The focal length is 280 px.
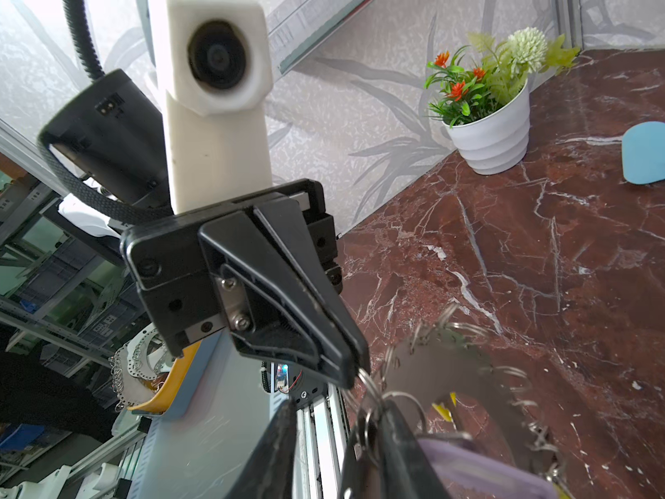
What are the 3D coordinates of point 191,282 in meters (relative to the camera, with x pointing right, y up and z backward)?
(-0.064, -0.014, -0.128)

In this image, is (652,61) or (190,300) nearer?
(190,300)

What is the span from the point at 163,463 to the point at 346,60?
84.7 cm

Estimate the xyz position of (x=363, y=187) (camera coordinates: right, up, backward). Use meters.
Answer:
(0.081, 0.150, -0.729)

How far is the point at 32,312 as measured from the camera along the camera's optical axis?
6.828 ft

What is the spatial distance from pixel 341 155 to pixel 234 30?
0.605m

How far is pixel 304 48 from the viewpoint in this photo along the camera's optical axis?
484mm

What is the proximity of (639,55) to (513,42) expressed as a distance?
26.4 centimetres

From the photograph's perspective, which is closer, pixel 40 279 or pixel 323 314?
pixel 323 314

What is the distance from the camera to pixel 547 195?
0.420 m

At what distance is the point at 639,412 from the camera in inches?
9.44

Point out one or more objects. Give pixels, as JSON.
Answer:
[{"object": "keyring", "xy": [441, 367]}, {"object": "lilac key", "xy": [483, 473]}]

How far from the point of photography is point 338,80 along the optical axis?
597 millimetres

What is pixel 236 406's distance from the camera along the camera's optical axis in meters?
0.535

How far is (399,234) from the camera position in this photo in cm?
56.4

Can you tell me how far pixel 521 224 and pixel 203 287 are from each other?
0.447m

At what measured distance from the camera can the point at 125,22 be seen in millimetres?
495

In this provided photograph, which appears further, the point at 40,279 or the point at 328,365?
the point at 40,279
